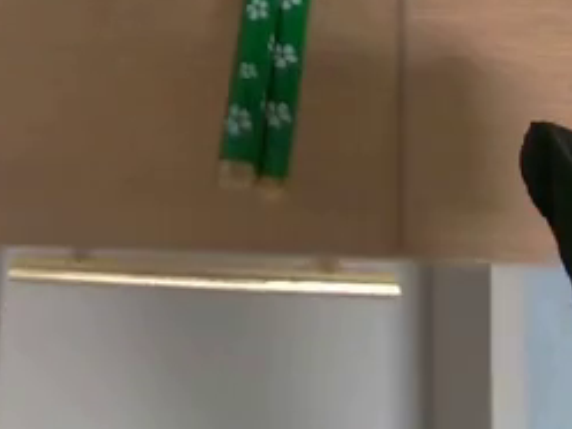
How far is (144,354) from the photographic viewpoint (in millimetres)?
586

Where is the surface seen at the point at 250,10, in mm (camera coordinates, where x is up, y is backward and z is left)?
(48, -175, 9)

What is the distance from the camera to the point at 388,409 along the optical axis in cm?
59.0

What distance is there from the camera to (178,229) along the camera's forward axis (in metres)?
0.19

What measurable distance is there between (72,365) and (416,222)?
0.45 meters

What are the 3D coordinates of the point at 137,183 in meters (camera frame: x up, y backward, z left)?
(0.008, -0.186, 0.037)

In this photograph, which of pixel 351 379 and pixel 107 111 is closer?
pixel 107 111

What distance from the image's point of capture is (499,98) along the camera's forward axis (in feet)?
0.63

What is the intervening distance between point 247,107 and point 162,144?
0.087 feet

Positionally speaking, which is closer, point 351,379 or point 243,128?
point 243,128

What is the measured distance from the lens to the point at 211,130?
0.618 feet

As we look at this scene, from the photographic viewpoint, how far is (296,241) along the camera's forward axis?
0.622 feet

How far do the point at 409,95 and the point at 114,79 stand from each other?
0.241 feet

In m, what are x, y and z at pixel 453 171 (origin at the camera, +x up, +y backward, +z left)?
(0.011, -0.192, -0.040)

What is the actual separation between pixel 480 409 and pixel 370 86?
1.102ft

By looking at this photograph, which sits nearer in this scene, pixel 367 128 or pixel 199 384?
pixel 367 128

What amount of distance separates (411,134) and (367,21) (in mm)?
31

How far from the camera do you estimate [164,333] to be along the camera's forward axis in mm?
588

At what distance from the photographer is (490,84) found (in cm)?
19.3

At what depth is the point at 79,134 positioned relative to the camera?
0.18 meters

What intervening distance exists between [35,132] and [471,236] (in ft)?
0.36
